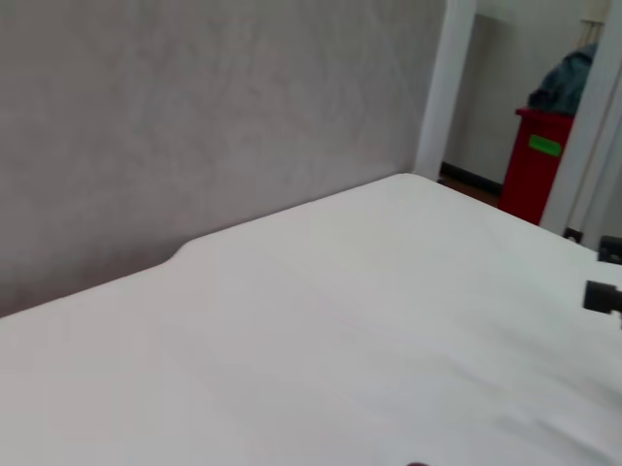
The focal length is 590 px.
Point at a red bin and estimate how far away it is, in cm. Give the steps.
Position in the image: (545, 131)
Endpoints: (510, 161), (556, 171)
Span in pixels = √((556 - 510)² + (171 - 161)²) = 47 px
Real span ≈ 16.9 cm
Distance from the camera = focal length × real span / span in pixels = 590 × 16.9 / 47 = 212.1 cm
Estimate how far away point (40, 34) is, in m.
0.454
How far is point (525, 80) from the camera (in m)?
2.762
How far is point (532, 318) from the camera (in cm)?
58.3
